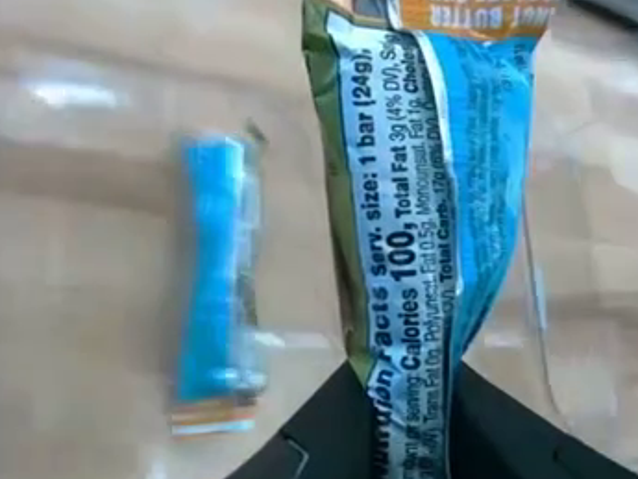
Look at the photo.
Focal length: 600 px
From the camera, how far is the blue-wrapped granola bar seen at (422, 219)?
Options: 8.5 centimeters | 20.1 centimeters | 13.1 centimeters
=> 8.5 centimeters
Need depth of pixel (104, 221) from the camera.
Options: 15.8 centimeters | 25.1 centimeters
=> 25.1 centimeters
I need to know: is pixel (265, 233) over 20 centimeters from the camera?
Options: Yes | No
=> Yes
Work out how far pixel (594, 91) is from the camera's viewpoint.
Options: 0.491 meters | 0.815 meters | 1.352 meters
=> 0.491 meters
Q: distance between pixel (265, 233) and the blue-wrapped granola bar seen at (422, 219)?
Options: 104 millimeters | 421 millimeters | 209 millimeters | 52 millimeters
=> 209 millimeters
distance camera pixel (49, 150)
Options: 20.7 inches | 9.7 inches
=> 9.7 inches
